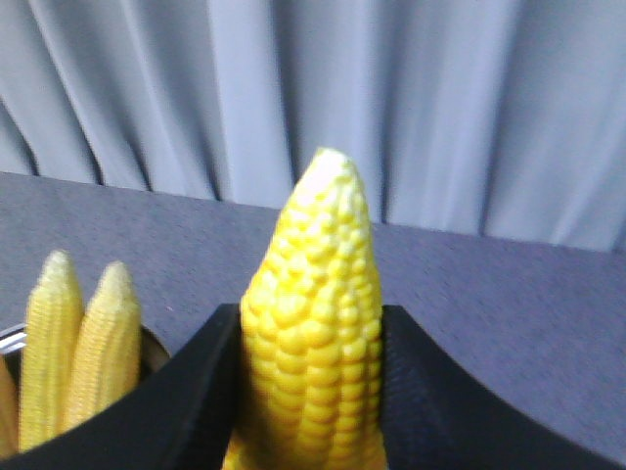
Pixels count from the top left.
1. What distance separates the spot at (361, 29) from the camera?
That's 49.1 centimeters.
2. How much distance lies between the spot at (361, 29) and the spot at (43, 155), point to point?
I'd say 57.9 centimeters.
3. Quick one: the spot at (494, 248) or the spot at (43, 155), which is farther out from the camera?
The spot at (43, 155) is farther.
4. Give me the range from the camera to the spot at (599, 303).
Roughly 55.0 centimeters.
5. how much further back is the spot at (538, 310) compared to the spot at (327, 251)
The spot at (538, 310) sits 45.1 centimeters further back.
